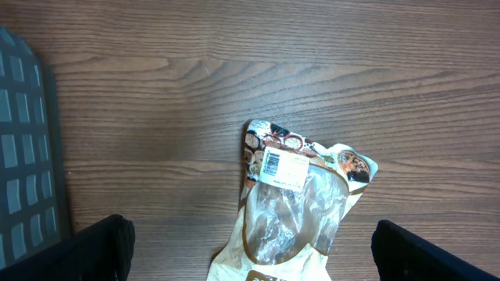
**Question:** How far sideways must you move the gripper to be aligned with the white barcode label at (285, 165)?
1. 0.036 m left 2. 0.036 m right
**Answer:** 2

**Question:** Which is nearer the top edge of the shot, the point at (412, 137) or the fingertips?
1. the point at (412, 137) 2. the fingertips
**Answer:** 1

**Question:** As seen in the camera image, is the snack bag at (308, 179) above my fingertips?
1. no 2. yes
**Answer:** 2

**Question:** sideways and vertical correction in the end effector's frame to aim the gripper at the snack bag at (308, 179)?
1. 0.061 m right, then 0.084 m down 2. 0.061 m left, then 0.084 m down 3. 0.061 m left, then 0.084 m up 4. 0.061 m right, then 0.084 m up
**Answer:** 1

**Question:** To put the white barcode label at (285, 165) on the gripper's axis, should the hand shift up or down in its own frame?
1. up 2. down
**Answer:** 2

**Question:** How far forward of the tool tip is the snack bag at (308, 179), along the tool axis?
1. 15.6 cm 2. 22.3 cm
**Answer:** 1

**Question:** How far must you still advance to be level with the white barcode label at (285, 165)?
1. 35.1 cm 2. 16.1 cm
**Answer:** 2

